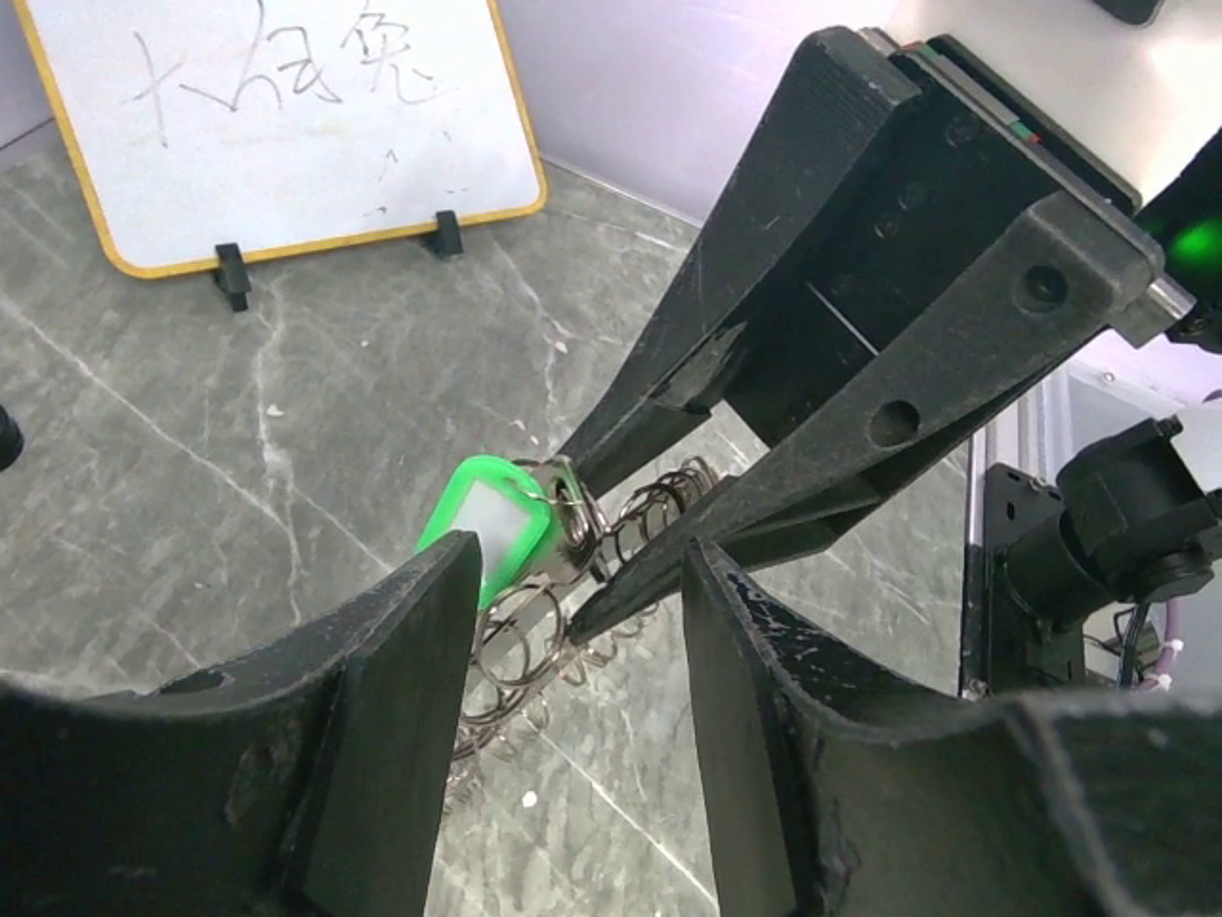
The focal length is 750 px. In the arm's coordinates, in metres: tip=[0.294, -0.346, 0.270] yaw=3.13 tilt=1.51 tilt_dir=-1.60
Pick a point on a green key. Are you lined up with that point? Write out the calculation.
Green key: pixel (487, 524)
Going straight down, the gripper lands at: (604, 581)
Gap right in the picture: about -0.026 m
Gap up in the picture: about 0.005 m
Picture right, in the arm's axes = (cos(yaw), sin(yaw)) = (cos(3.13), sin(3.13)) = (-1.000, 0.012)
Picture up, in the arm's axes = (-sin(yaw), cos(yaw)) = (-0.012, -1.000)
Move = gap right * picture right + gap up * picture up = -0.026 * (-1.000, 0.012) + 0.005 * (-0.012, -1.000) = (0.026, -0.005) m
New position = tip + move = (0.294, -0.346) + (0.026, -0.005) = (0.320, -0.351) m
Distance to move = sqrt(0.026^2 + (-0.005)^2) = 0.026 m
Lined up (within 0.02 m)? 0.026 >= 0.02, so no
